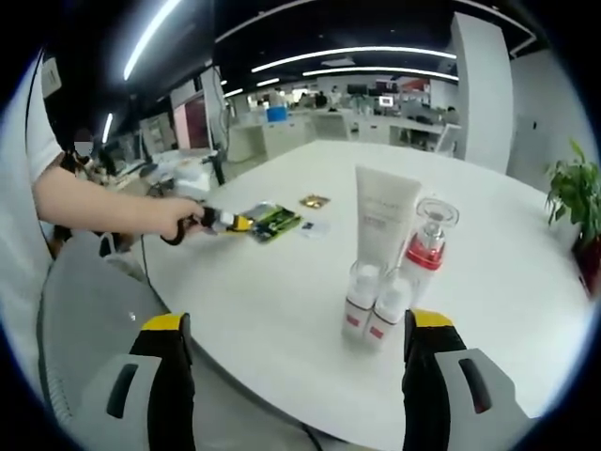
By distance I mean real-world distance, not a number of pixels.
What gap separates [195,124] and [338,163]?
589mm

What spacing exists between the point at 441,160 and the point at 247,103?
5058mm

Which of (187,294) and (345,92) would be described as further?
(345,92)

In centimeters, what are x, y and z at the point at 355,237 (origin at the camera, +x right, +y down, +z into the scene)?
(11.4, 2.1, 38.0)

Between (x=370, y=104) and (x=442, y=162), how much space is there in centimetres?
416.5

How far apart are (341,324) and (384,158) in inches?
30.54

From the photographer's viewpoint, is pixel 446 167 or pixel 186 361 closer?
pixel 186 361

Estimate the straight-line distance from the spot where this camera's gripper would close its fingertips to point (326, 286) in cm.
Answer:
17.4

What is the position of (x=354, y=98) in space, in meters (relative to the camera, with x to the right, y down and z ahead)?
(1.372, -3.080, 3.910)

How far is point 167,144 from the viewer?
3693 mm

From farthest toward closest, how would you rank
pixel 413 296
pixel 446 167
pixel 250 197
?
pixel 446 167
pixel 250 197
pixel 413 296

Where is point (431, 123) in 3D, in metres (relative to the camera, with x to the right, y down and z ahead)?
(1.956, -1.502, 2.119)

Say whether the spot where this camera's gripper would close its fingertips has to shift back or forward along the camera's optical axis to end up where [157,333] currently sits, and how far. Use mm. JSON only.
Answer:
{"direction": "back", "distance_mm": 62}

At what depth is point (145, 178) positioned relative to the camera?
601 mm

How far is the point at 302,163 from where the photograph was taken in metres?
0.815

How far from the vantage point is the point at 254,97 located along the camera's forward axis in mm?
4330

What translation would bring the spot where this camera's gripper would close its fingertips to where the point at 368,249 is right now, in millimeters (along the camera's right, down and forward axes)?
(60, -32, 63)

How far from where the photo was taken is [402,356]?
0.179 meters

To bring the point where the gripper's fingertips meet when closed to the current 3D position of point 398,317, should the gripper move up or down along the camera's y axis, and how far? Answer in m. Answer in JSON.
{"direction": "down", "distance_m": 0.024}

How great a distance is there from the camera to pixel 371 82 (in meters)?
3.597

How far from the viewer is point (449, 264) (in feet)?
0.912

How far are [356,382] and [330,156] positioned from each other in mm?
863

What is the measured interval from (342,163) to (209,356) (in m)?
0.754

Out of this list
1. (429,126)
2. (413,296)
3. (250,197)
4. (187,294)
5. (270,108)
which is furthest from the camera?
(270,108)

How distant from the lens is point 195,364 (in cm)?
19.9

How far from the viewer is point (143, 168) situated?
66.0 centimetres

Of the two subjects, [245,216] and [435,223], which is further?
[245,216]
